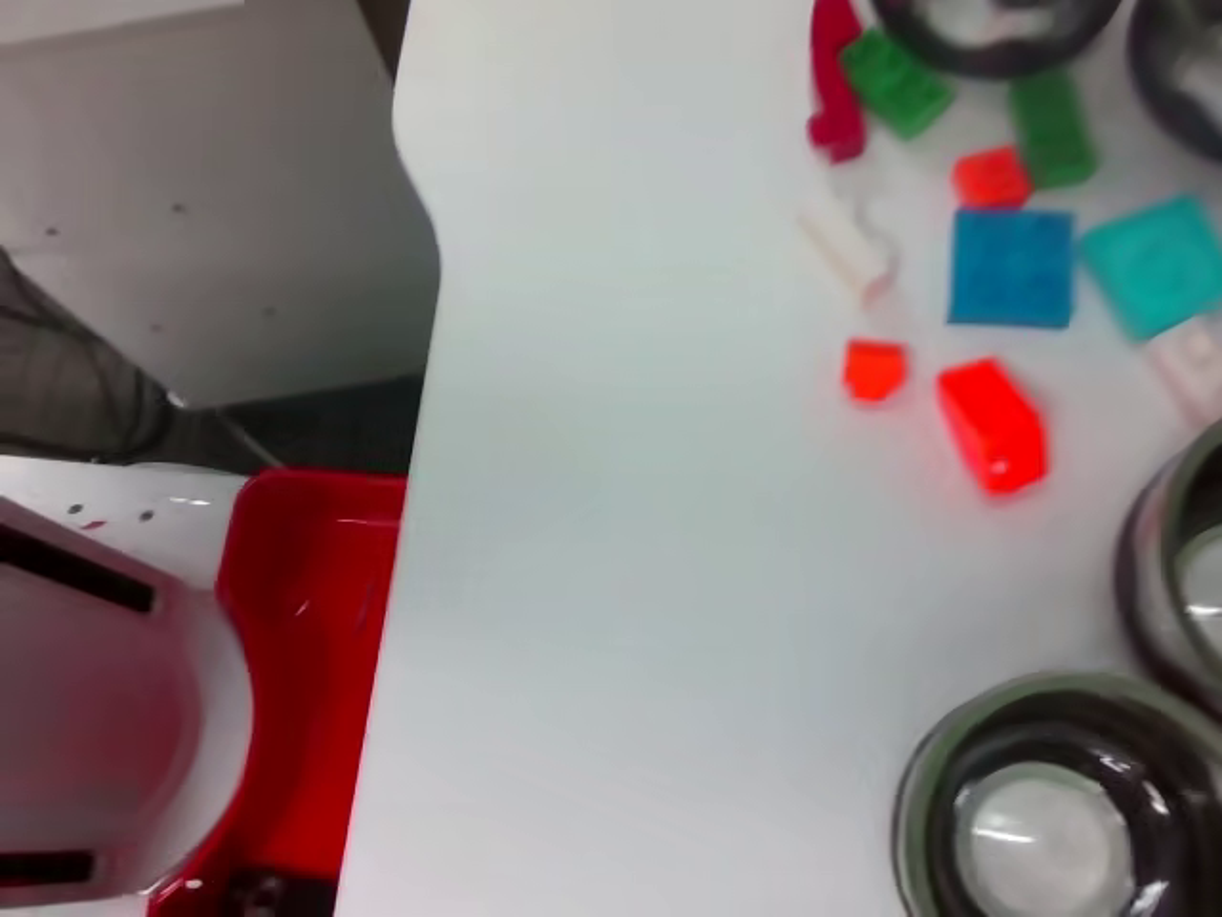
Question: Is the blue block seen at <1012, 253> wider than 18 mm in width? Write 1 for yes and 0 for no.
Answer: 1

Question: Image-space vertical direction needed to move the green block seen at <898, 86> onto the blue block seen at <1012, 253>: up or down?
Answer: Down

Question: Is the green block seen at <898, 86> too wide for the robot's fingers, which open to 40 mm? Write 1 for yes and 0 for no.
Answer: 0

